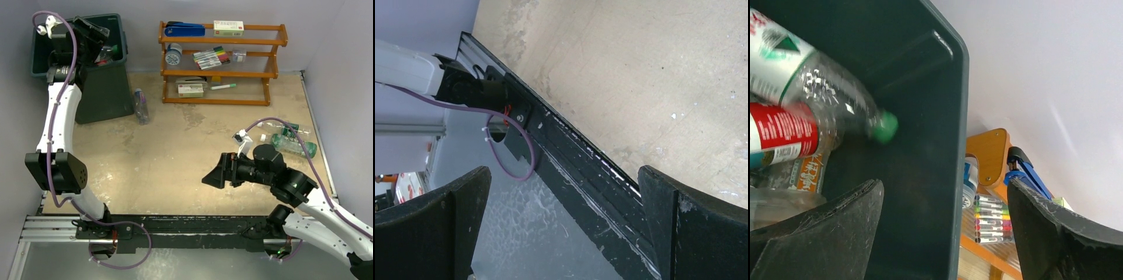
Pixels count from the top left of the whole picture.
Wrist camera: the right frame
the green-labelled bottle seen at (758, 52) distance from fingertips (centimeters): 21
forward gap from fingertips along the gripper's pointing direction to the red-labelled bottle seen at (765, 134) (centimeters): 7
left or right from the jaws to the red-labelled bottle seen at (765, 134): left
